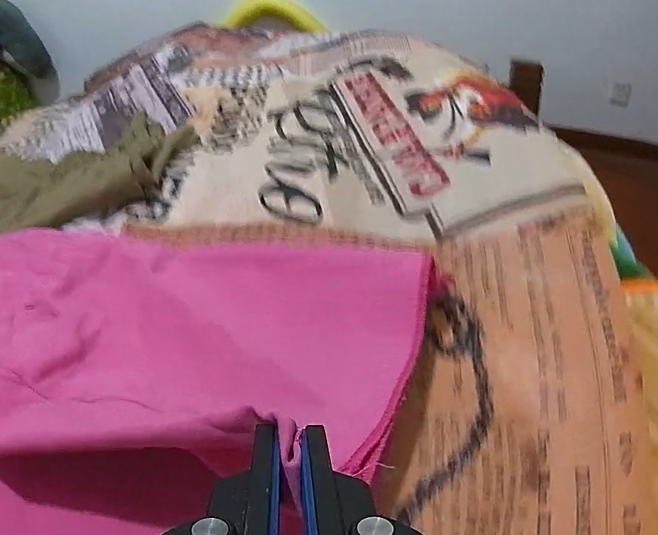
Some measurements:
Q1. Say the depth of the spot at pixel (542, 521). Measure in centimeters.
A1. About 18.8 centimeters.

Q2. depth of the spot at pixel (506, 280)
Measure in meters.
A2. About 0.313 meters.

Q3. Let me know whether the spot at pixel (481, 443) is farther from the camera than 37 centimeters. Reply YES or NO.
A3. NO

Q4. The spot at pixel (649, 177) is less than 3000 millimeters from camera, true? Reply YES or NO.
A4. YES

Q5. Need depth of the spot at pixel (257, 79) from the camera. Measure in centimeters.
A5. Maybe 61.8 centimeters.

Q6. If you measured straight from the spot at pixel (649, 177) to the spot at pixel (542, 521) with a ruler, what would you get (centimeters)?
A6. Around 173.5 centimeters.

